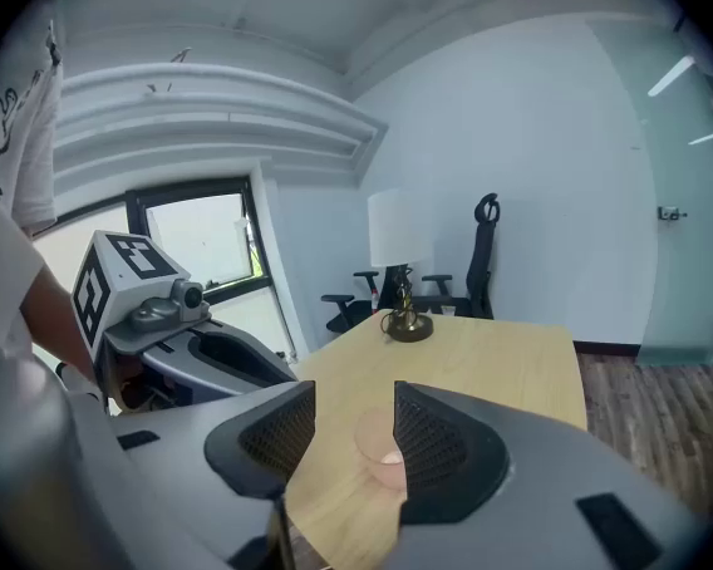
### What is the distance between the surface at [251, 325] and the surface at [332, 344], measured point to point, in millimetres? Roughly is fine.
1233

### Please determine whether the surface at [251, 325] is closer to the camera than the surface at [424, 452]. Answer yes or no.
No.

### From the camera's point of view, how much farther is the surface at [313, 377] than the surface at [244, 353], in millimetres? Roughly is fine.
277

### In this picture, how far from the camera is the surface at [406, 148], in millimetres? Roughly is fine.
1377

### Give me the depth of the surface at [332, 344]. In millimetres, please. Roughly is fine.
562

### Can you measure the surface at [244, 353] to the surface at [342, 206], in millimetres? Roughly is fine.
1787

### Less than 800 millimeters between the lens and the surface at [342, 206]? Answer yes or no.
No.

